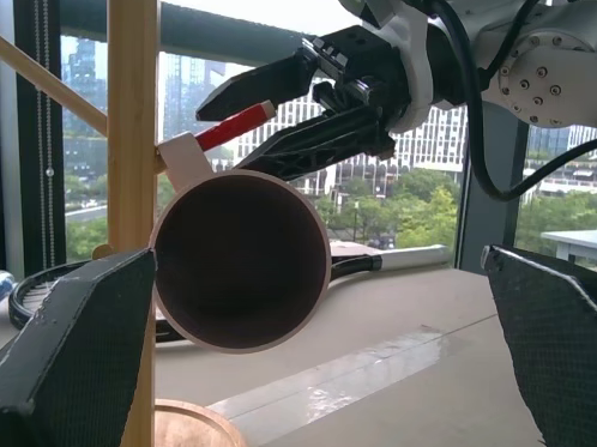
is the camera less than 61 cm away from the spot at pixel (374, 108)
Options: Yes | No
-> Yes
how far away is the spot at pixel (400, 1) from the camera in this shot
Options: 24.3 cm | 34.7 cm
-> 24.3 cm
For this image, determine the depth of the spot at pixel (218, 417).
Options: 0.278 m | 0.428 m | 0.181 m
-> 0.278 m
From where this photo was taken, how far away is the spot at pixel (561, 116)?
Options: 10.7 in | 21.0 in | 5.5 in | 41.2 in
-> 10.7 in
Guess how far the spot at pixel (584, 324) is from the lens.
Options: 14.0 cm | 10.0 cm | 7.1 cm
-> 7.1 cm
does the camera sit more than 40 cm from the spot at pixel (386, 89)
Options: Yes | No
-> No
